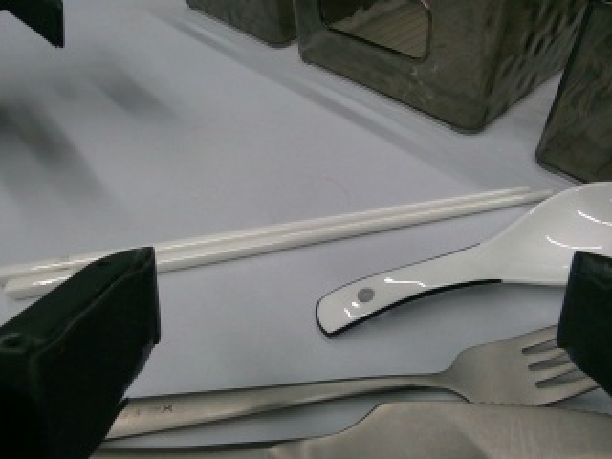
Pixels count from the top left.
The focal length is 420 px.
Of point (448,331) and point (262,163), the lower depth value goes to point (448,331).
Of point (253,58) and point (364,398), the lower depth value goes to point (364,398).
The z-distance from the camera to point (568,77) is 0.170 metres.
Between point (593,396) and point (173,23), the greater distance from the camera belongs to point (173,23).
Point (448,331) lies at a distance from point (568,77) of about 0.117 metres.
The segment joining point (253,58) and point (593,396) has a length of 0.290 metres.
